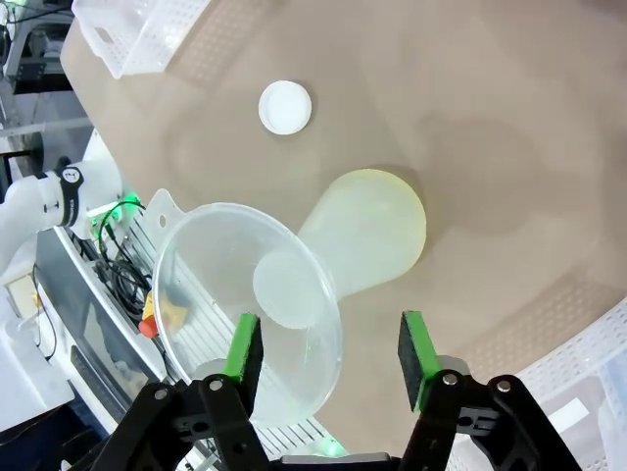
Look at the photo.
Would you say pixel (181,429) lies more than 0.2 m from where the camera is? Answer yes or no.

no

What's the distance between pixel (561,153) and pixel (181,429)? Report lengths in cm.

My estimate is 31.8 cm.

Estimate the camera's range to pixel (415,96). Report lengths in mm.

Roughly 284 mm from the viewpoint.

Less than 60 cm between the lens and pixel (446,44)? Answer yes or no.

yes

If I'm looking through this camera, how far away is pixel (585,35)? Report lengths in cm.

Looks like 20.2 cm.

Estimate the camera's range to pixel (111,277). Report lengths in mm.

Somewhere near 753 mm.

